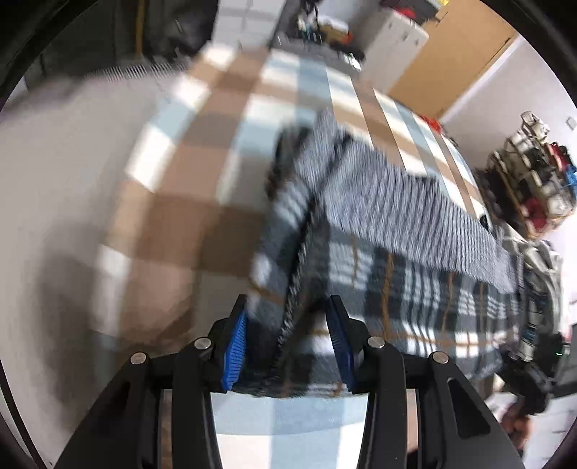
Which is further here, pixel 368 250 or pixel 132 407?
pixel 368 250

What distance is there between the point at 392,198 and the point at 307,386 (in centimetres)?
16.9

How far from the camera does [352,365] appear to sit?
65mm

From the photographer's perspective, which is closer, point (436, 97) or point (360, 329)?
point (360, 329)

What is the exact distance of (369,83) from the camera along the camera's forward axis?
3.532ft

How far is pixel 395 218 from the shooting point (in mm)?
182

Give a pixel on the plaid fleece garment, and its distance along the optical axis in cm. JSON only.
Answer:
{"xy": [397, 289], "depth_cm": 15.9}

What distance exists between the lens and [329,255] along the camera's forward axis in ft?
0.463

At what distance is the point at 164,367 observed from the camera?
2.49 inches

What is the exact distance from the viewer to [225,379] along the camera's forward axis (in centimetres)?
6.1

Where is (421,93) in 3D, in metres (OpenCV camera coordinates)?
(1.244, -1.446, 1.452)

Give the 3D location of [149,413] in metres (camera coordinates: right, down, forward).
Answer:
(-0.042, 0.050, 0.044)

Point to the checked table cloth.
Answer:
[188,173]

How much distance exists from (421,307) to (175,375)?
0.604 feet

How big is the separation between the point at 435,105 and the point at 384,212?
237.1 cm

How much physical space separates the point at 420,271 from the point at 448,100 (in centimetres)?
242.2

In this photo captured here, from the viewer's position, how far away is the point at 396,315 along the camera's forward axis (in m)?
0.152

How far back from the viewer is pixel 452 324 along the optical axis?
0.173 m

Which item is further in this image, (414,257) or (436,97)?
(436,97)
